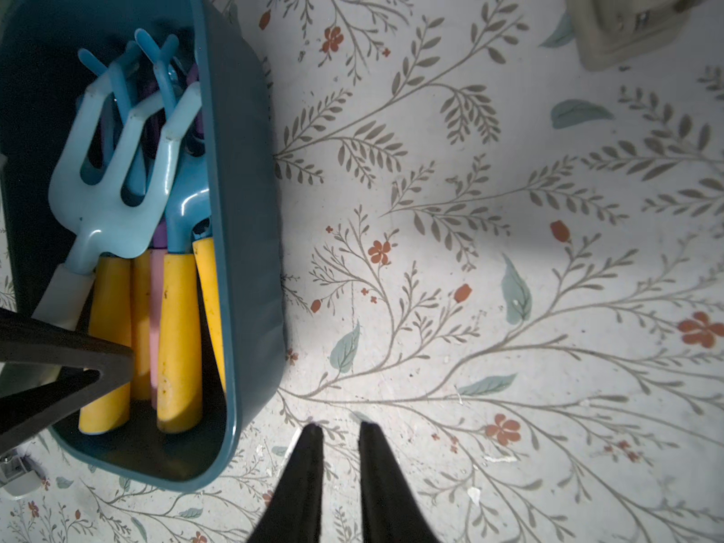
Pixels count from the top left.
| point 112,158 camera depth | 16.7 centimetres |
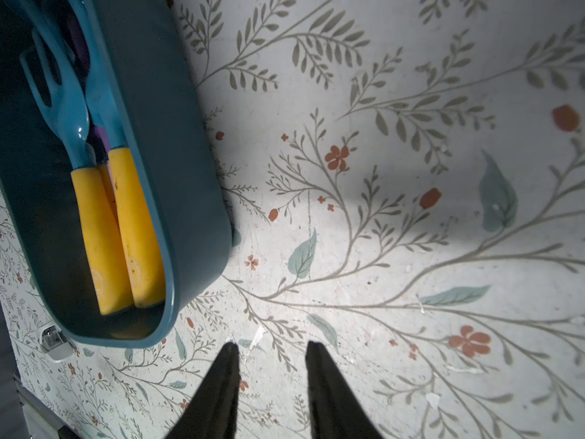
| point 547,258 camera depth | 11.3 centimetres |
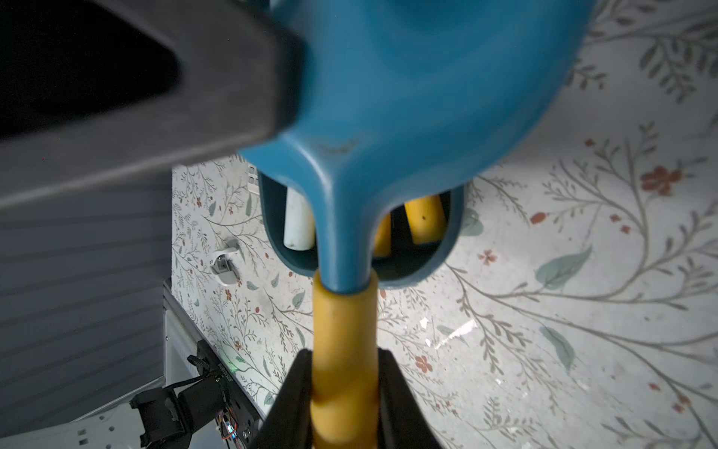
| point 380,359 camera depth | 8.4 centimetres |
